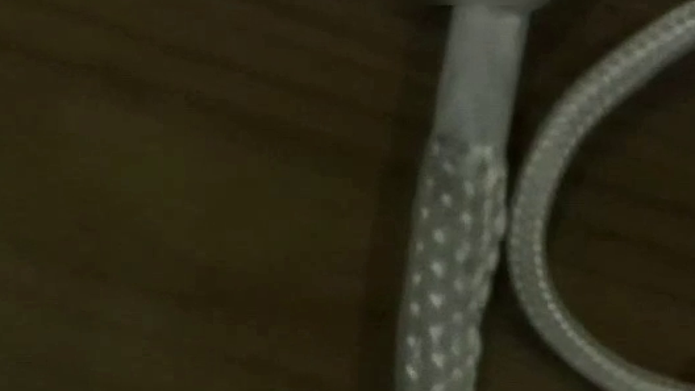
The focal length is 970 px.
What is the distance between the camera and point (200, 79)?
0.518ft

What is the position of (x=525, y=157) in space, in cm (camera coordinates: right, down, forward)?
(2.9, -0.6, 15.8)

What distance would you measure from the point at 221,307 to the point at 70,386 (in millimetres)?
30

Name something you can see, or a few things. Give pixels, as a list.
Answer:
- thick strand [448,346]

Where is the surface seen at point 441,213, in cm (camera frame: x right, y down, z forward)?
(1.5, 0.3, 15.5)

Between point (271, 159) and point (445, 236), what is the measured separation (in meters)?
0.031

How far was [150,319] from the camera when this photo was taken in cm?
16.6

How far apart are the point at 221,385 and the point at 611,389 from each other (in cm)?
6.8

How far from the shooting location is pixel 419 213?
15.8 cm

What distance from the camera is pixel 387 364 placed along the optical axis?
0.166 m

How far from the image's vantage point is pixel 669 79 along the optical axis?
15.6 centimetres

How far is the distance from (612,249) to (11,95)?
0.101m

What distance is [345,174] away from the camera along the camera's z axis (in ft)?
0.525

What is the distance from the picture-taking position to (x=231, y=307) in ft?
0.541

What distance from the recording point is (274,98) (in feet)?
0.519
